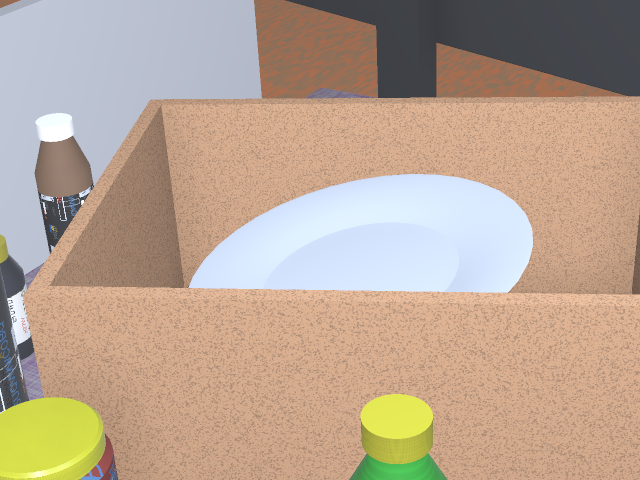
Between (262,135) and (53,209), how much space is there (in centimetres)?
19.6

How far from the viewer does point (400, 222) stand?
83.0 centimetres

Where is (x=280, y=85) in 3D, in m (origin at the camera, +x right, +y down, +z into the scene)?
(-0.114, -0.447, 3.233)

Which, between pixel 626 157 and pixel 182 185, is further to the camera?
pixel 182 185

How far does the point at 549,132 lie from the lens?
0.862 meters

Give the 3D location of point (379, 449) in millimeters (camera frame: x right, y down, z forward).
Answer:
(24, 85, 456)

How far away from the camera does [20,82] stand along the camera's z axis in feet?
3.553

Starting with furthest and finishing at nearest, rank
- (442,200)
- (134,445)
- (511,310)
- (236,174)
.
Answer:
1. (236,174)
2. (442,200)
3. (134,445)
4. (511,310)

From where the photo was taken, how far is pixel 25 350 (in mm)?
883

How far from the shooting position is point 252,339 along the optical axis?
0.634 meters

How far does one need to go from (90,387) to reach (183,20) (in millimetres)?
698

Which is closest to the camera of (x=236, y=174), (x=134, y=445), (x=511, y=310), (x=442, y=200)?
(x=511, y=310)

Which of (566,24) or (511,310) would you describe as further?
(566,24)

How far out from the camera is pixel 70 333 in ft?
2.121

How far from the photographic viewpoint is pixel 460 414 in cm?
64.4

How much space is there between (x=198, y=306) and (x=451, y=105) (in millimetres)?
320

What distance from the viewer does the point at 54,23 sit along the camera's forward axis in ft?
3.623

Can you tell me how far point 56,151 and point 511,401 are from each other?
46.7cm

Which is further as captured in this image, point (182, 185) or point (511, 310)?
point (182, 185)

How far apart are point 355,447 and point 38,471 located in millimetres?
185

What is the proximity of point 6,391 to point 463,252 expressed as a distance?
1.052 ft

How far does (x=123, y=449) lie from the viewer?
0.685m

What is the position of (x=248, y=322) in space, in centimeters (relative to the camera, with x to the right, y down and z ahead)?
(-4.0, 4.6, 62.9)
